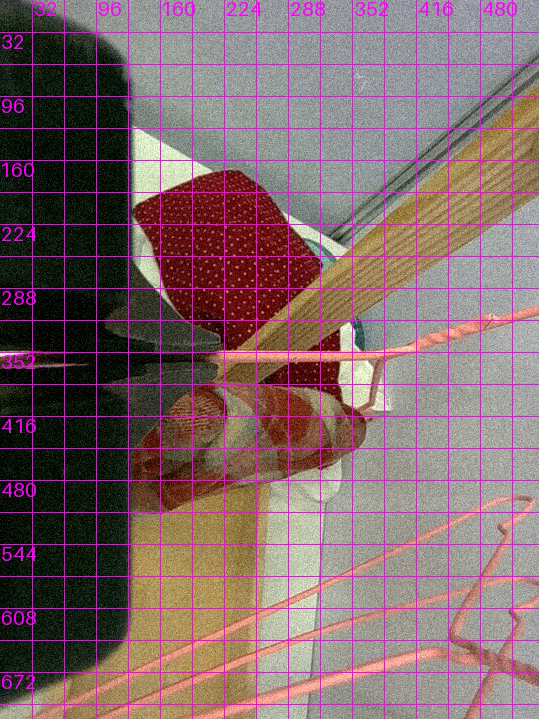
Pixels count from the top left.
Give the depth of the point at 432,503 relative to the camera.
21.5 inches
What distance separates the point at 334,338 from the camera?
24.7 inches
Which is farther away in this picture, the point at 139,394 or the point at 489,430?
the point at 489,430
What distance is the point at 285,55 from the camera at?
26.3 inches
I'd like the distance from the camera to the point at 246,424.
10.7 inches
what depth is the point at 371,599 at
22.8 inches
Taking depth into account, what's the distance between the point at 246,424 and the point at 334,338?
15.0 inches
